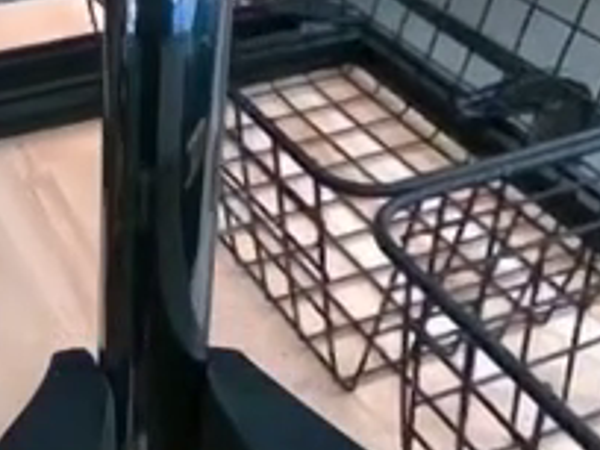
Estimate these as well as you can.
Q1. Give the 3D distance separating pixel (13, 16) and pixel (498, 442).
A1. 450 mm

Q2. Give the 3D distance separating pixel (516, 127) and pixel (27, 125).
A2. 276 mm

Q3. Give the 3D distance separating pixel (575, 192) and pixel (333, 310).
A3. 150 mm

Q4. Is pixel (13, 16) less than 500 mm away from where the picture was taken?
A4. No

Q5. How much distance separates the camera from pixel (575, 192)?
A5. 529 mm

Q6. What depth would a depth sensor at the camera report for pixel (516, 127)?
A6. 569 mm

